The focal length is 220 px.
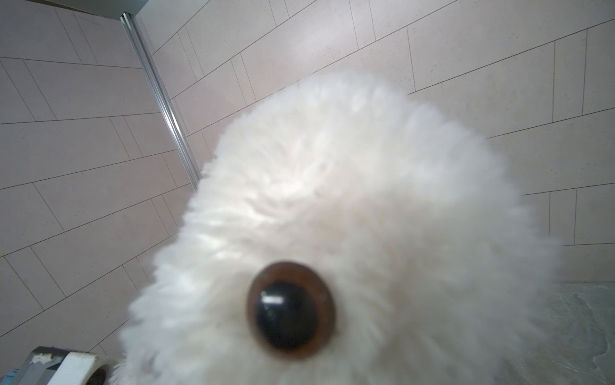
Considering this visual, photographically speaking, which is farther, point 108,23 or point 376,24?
point 108,23

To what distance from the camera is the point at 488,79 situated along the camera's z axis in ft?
1.394

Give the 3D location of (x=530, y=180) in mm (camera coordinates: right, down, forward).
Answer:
(492, -53, 454)

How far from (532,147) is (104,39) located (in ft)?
3.766

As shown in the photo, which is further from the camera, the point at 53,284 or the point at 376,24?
the point at 53,284

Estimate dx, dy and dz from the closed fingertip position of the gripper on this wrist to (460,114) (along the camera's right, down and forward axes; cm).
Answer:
(35.2, -23.6, 36.7)

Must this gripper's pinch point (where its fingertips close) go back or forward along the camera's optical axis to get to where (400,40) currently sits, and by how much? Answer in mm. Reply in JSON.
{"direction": "forward", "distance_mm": 362}

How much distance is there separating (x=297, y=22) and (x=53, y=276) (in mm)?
792

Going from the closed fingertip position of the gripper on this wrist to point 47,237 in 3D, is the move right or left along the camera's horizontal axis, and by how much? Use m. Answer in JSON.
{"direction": "left", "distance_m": 0.574}

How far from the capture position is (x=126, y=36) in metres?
0.713

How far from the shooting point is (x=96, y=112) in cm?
61.6

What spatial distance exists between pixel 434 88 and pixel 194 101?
2.290 feet

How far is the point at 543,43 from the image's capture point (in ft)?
1.254

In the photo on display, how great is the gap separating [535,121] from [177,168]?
0.970 metres

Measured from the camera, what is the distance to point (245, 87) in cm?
63.1

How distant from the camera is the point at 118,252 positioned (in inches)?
23.87

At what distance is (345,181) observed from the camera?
63 millimetres

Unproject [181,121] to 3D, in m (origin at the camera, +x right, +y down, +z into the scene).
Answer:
(-0.412, -0.288, 0.775)

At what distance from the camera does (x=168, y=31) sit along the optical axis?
26.59 inches

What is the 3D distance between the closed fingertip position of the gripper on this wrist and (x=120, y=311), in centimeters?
71.8

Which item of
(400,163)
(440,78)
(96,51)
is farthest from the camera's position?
(96,51)

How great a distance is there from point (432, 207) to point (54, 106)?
0.847m

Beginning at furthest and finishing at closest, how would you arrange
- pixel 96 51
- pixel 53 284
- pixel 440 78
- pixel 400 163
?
pixel 96 51 → pixel 53 284 → pixel 440 78 → pixel 400 163

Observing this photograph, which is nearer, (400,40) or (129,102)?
(400,40)

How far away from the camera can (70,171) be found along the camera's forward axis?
55.2 centimetres

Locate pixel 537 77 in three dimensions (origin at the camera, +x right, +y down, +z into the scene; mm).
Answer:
(444, -223, 398)

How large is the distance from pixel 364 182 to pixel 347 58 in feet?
1.818
